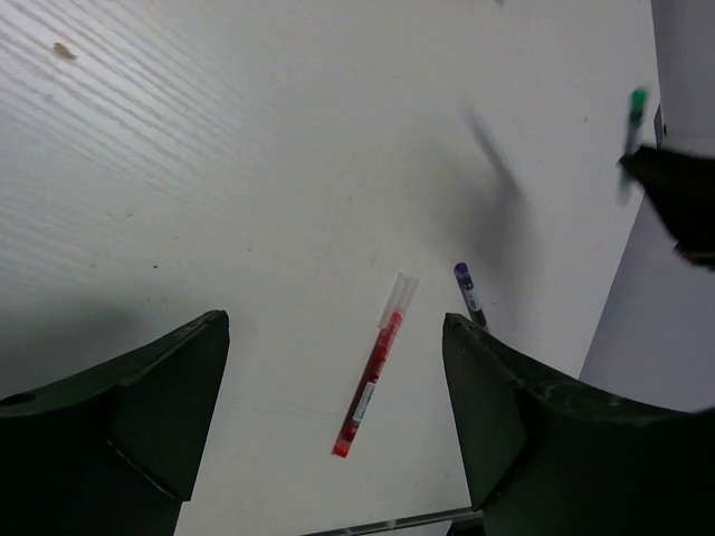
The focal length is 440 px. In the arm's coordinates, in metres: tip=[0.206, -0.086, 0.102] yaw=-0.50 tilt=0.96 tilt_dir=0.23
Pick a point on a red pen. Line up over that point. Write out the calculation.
Red pen: at (403, 290)
Going straight down, the gripper lands at: (198, 266)
Offset right in the picture ≈ 0.160 m
Offset up in the picture ≈ -0.053 m
Picture right, in the arm's axes = (cos(yaw), sin(yaw)) = (cos(-0.50), sin(-0.50)) = (0.878, -0.479)
Picture up, in the arm's axes = (-sin(yaw), cos(yaw)) = (0.479, 0.878)
Move = offset right · picture right + offset up · picture up = 0.160 · (0.878, -0.479) + (-0.053) · (0.479, 0.878) = (0.115, -0.123) m
New position = tip + move = (0.206, -0.086) + (0.115, -0.123) = (0.321, -0.209) m
Length of the move = √(0.115² + (-0.123)²) = 0.168 m
Already lined up (within 0.02 m)? 0.168 ≥ 0.02, so no
